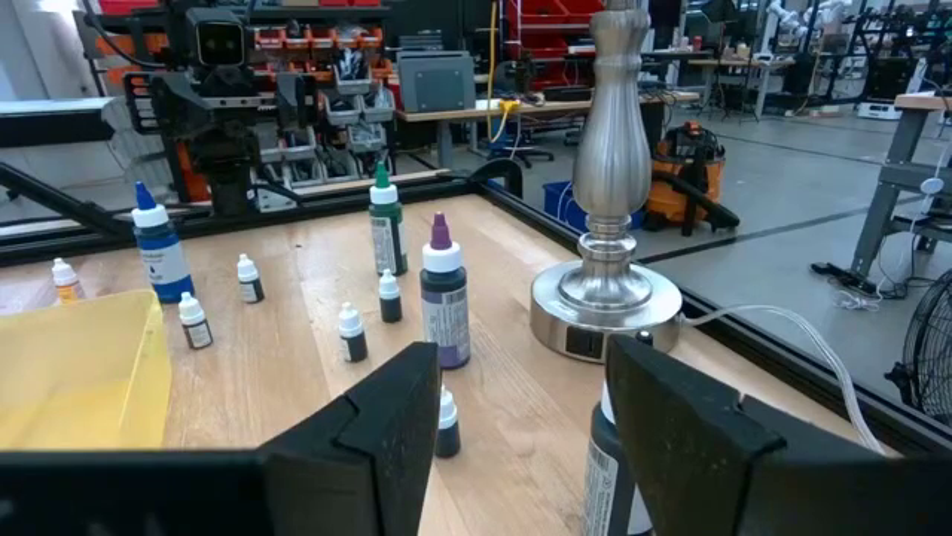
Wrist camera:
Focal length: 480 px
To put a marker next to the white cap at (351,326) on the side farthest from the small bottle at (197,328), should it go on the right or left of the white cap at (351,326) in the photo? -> right
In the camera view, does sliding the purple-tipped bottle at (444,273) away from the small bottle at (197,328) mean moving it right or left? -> right
